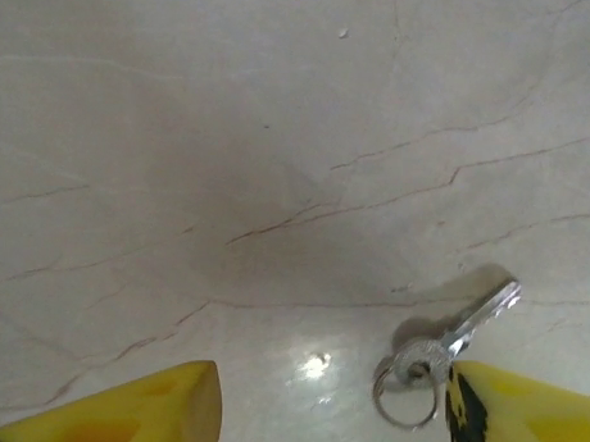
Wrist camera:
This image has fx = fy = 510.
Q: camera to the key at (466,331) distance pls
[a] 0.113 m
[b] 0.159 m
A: a
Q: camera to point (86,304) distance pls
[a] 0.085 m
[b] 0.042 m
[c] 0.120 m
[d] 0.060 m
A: c
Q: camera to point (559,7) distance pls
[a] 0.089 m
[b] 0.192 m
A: a
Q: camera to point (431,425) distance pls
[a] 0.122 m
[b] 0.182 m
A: a
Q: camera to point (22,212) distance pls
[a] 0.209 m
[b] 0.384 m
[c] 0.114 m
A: c
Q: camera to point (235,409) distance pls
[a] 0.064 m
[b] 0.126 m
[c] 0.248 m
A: b
